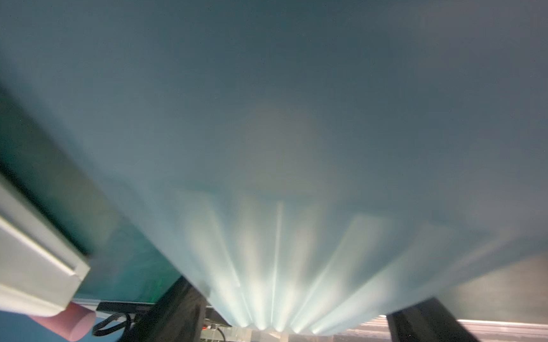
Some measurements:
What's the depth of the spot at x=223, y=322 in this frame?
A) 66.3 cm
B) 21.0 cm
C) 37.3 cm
B) 21.0 cm
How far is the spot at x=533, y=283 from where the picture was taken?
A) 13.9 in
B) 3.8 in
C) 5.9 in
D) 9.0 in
B) 3.8 in
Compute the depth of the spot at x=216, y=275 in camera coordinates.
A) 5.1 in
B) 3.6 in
B) 3.6 in
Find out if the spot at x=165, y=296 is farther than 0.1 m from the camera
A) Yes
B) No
B) No
